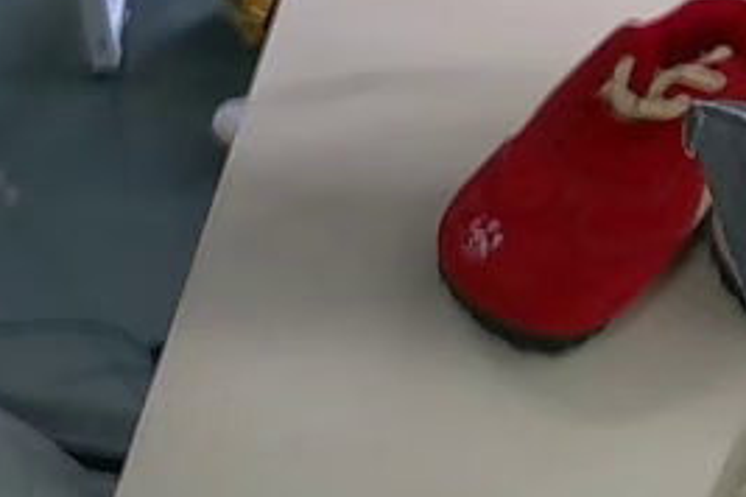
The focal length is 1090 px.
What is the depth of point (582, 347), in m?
0.391
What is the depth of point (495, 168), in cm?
38.5
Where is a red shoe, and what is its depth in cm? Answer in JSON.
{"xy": [571, 221], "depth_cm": 36.4}
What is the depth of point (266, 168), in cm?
45.5
